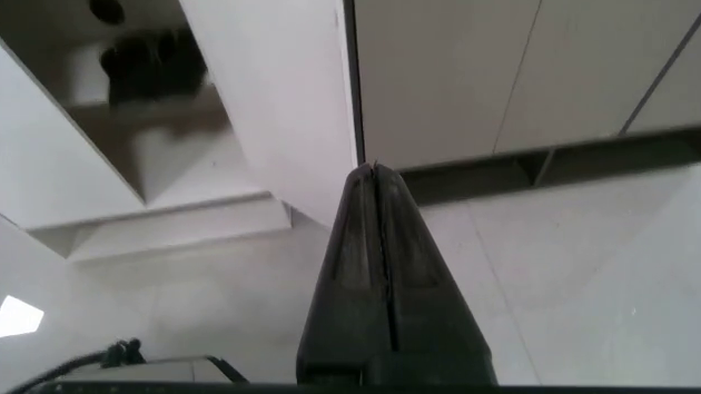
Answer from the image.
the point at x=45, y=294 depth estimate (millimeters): 868
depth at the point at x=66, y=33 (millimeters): 760
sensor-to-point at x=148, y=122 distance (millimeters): 947
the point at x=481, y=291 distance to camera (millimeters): 821
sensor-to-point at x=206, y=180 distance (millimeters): 841
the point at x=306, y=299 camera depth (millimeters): 823
